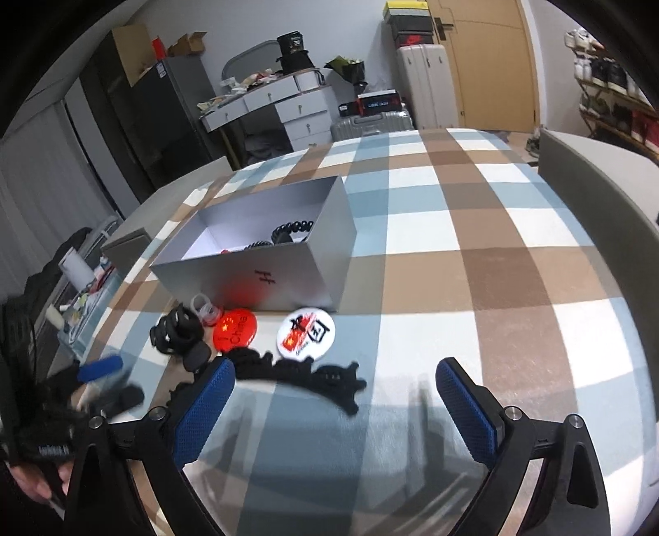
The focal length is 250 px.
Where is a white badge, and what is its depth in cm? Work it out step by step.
Pixel: (305, 332)
Endpoints: (276, 334), (335, 334)
Apparent span = 335 − 276 = 59 px
Physical span ≈ 4.2 cm
Distance = focal length × physical span ÷ apparent span = 250 × 4.2 ÷ 59 = 17.8 cm
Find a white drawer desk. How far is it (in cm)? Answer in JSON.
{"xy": [284, 111], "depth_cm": 138.7}
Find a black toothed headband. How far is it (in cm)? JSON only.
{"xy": [305, 373], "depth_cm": 14.5}
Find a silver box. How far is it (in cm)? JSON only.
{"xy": [288, 268], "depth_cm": 15.9}
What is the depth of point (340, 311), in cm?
18.3
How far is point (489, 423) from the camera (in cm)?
6.2
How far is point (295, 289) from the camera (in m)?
0.174
